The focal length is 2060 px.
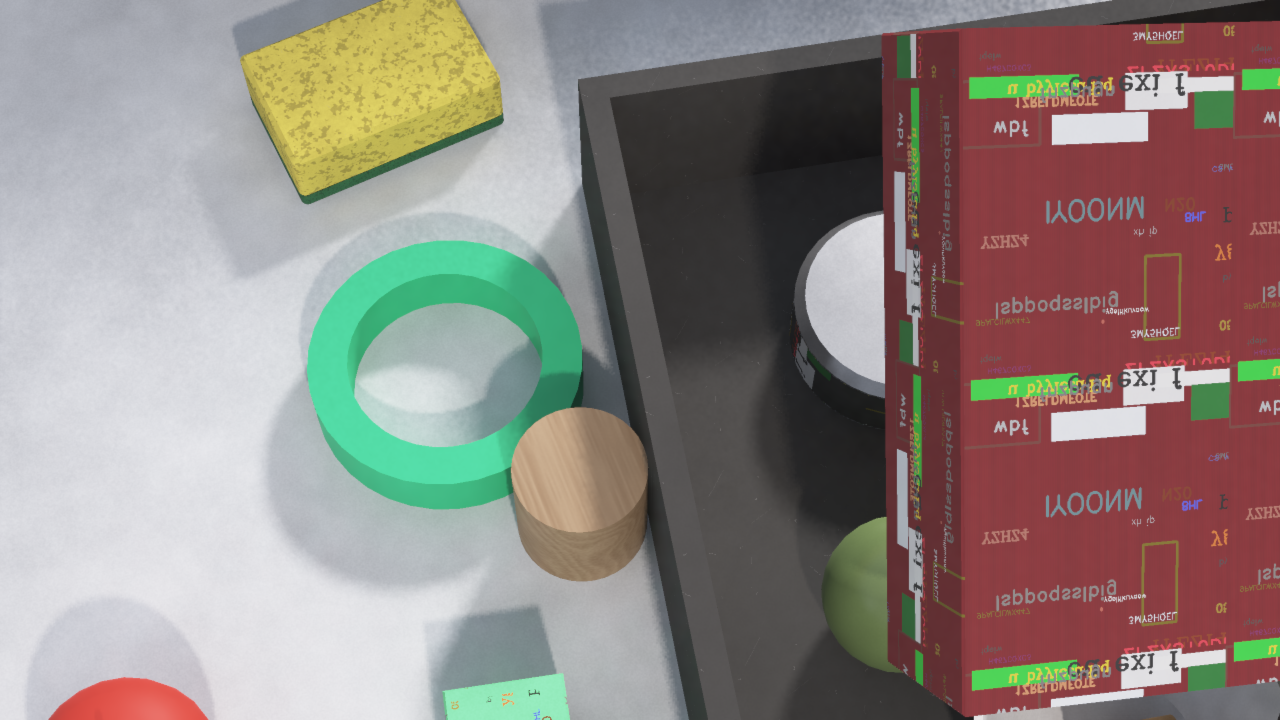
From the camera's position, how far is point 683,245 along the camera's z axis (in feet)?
2.79

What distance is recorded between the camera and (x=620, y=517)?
743mm

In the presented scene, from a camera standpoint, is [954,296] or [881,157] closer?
[954,296]

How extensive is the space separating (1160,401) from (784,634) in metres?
0.21

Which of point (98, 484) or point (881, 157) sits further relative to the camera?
point (881, 157)

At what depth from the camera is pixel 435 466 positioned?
77.9cm

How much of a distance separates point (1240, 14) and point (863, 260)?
0.602ft

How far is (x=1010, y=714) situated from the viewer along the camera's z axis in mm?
745

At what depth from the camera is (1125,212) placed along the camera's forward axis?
1.960 feet

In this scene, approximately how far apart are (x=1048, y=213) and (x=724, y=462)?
24.3 cm

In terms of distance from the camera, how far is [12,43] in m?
0.90

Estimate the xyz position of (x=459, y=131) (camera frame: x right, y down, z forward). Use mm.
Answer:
(-76, -96, 868)

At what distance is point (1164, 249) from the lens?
60.2cm

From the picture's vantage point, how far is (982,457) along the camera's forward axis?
1.954 feet

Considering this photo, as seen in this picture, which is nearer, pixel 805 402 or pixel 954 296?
pixel 954 296

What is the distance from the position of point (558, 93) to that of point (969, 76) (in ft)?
1.10

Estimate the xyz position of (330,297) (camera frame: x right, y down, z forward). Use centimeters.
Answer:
(-12.6, -2.6, 84.0)
